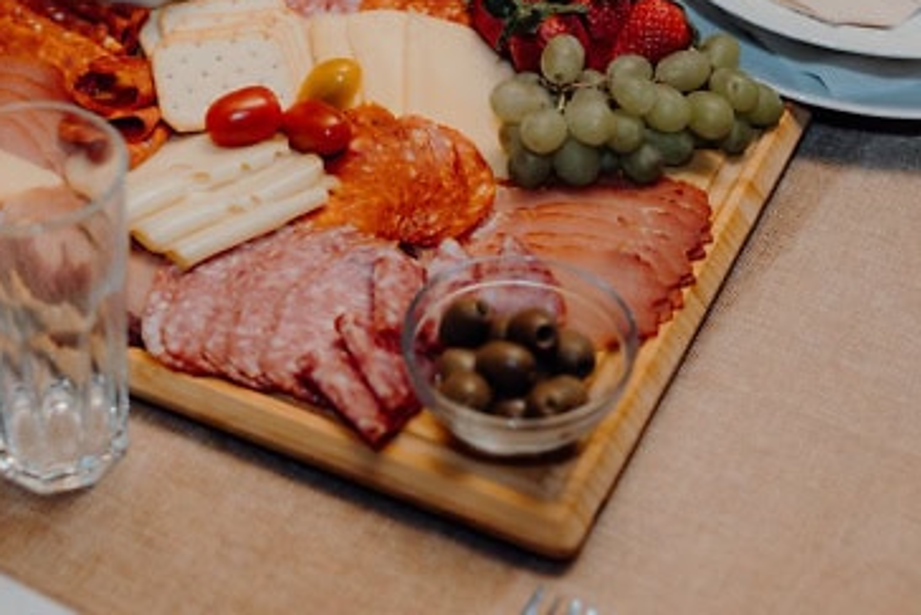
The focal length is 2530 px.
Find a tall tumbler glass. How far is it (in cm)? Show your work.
Pixel: (41, 284)
Opposite edges: (21, 107), (61, 487)
Span in pixels = sqrt((61 - 21)**2 + (487 - 107)**2) = 382 px
True span ~ 16.4 cm
Depth = focal length * true span / span in pixels = 2530 * 16.4 / 382 = 108.6 cm
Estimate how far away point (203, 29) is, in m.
1.331
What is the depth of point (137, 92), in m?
1.295
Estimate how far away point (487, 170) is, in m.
1.249
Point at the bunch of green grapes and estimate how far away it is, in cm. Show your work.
Pixel: (628, 112)
Opposite edges: (502, 127), (778, 94)
Span in pixels = sqrt((778 - 502)**2 + (127 - 94)**2) = 278 px
True span ~ 13.6 cm
Depth = focal length * true span / span in pixels = 2530 * 13.6 / 278 = 123.8 cm
